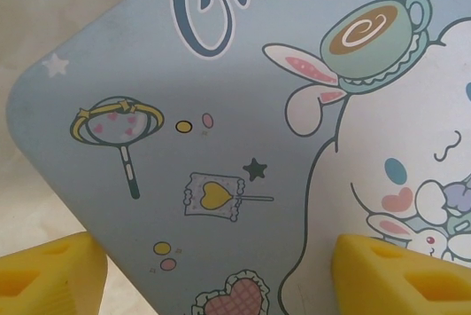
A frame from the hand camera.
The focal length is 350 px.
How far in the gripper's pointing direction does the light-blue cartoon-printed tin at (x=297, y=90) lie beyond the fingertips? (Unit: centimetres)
1.7
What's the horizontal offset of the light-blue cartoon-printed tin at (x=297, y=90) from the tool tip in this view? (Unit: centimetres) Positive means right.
+2.0
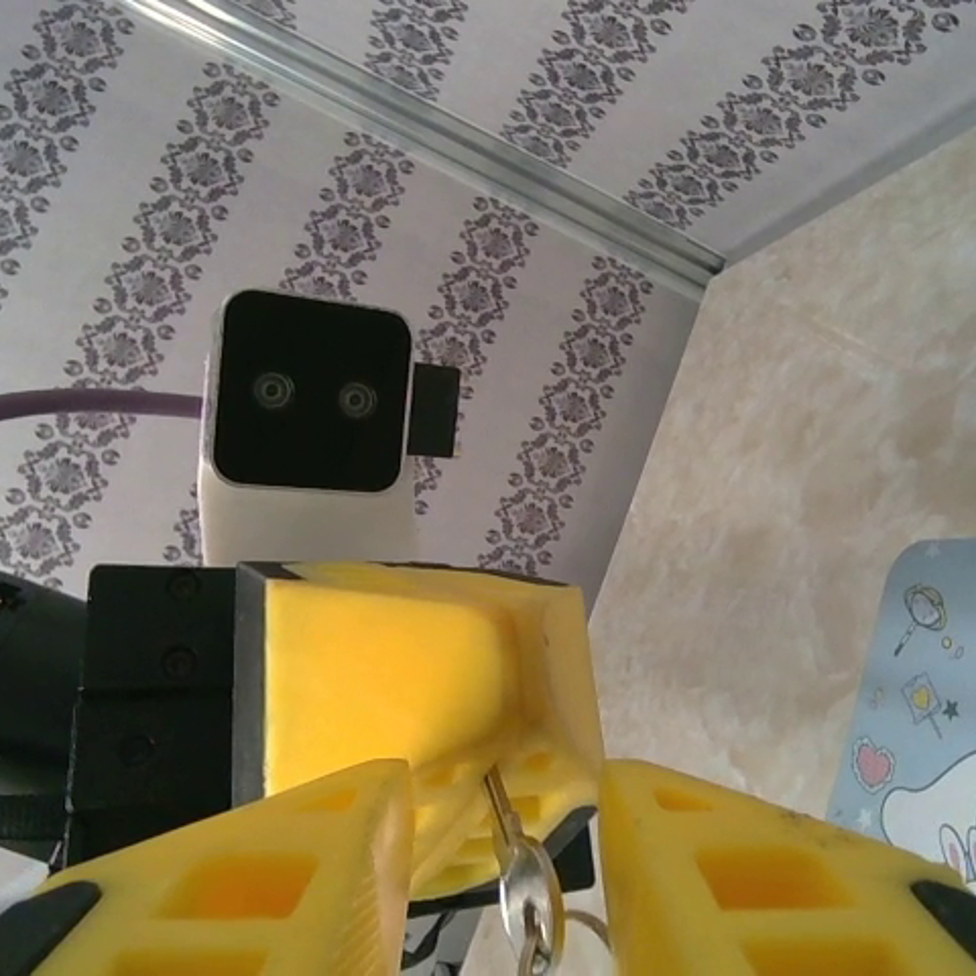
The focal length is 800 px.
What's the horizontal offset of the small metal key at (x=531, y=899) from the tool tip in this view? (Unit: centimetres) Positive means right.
+0.3
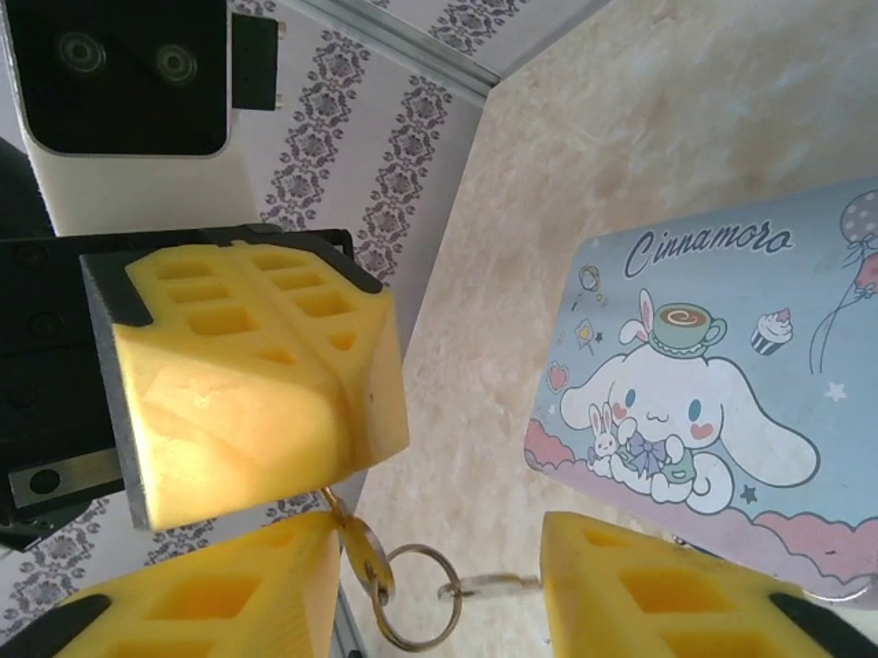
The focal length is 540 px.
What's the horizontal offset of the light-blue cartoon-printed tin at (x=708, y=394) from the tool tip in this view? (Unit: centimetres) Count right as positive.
+9.9
